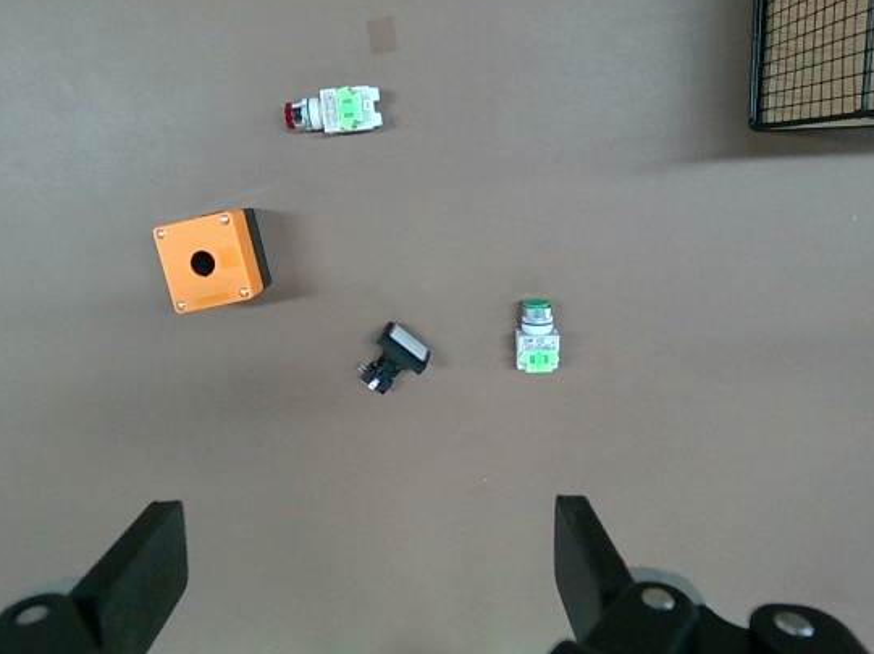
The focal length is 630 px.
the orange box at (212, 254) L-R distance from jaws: 16.0 cm left
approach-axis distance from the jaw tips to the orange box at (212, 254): 36.8 cm
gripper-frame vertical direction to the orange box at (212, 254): up
